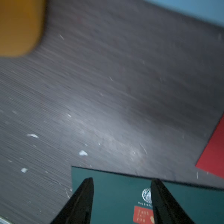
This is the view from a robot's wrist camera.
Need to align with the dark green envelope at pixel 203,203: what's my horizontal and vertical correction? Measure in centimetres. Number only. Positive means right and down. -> 9.3, 7.1
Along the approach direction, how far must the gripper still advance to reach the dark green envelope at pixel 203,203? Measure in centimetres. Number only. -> 2.7
